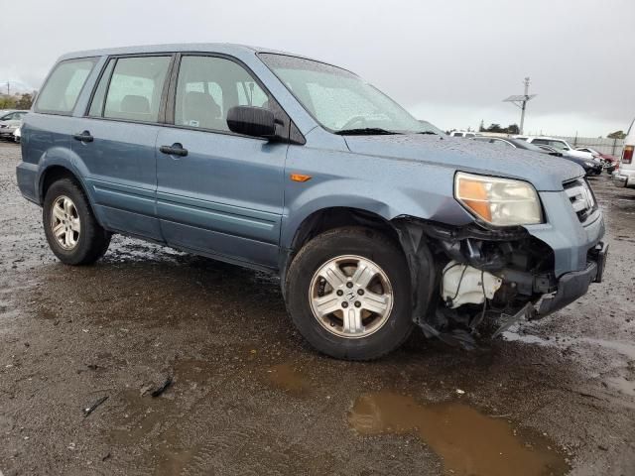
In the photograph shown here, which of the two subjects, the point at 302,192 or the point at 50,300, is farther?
the point at 50,300

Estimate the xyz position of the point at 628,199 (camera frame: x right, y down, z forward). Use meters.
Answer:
(8.00, -0.98, 14.03)

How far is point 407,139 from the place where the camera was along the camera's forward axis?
3.43 m

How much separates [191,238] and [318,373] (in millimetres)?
1471

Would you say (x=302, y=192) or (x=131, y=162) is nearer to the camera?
(x=302, y=192)

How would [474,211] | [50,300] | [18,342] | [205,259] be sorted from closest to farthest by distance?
[474,211], [18,342], [50,300], [205,259]

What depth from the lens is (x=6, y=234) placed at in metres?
6.42

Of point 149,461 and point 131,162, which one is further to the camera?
point 131,162

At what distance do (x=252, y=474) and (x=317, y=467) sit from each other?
27 centimetres

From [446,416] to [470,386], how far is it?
15.8 inches

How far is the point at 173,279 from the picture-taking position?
4852 millimetres

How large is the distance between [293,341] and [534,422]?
1536 millimetres

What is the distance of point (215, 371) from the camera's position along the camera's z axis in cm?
311

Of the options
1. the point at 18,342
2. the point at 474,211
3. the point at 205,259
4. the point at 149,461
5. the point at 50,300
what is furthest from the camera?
the point at 205,259

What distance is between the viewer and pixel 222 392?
2875 mm

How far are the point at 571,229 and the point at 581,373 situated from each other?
0.99 metres

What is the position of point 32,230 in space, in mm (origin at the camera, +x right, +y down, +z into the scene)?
(-3525, -92, 6738)

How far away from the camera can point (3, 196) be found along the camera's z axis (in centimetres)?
939

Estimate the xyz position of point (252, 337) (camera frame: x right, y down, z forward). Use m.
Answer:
(-0.43, 0.66, 3.62)

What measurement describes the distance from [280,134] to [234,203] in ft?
1.85

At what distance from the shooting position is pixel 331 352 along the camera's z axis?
3279mm

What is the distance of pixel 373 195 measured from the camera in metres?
3.04

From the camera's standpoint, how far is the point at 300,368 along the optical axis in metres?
3.19
